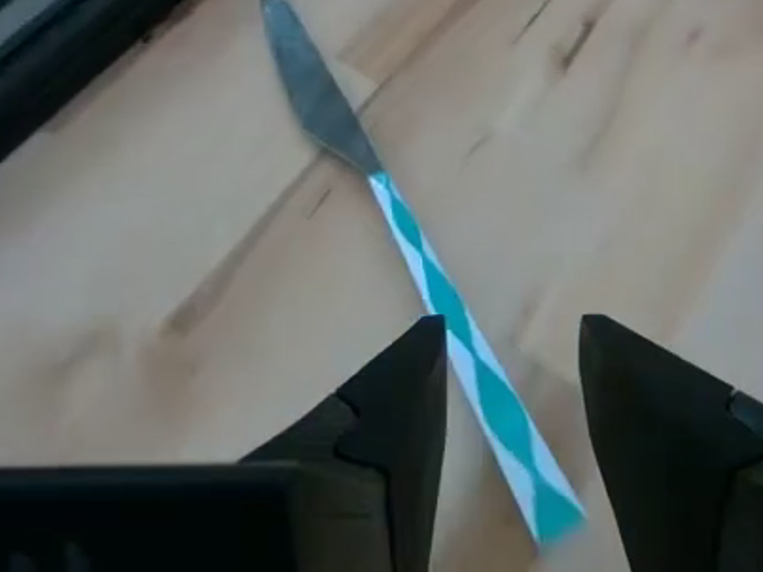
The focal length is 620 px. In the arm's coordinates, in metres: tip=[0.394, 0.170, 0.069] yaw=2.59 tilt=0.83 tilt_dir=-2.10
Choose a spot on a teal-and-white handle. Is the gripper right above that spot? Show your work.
Teal-and-white handle: pixel (542, 493)
Spot straight below the gripper: (503, 414)
Gap right in the picture ≈ 0.008 m
Gap up in the picture ≈ -0.019 m
Picture right, in the arm's axes = (cos(yaw), sin(yaw)) = (cos(2.59), sin(2.59)) = (-0.852, 0.524)
Picture up, in the arm's axes = (-sin(yaw), cos(yaw)) = (-0.524, -0.852)
Move = gap right × picture right + gap up × picture up = 0.008 × (-0.852, 0.524) + (-0.019) × (-0.524, -0.852) = (0.003, 0.020) m
New position = tip + move = (0.394, 0.170) + (0.003, 0.020) = (0.397, 0.190) m
Distance to move = √(0.003² + 0.020²) = 0.02022 m
Lined up (within 0.02 m)? 0.02022 ≥ 0.02, so no
